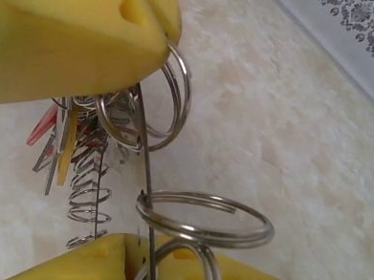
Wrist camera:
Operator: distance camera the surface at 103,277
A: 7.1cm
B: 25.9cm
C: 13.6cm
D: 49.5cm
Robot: A
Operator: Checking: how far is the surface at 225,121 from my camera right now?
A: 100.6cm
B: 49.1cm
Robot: B
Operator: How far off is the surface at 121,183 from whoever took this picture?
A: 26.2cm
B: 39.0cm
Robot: B
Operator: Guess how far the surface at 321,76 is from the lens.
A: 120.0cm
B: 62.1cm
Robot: B
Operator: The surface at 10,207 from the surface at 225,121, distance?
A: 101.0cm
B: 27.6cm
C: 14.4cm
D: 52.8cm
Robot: B
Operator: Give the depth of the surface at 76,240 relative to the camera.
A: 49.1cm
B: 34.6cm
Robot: B
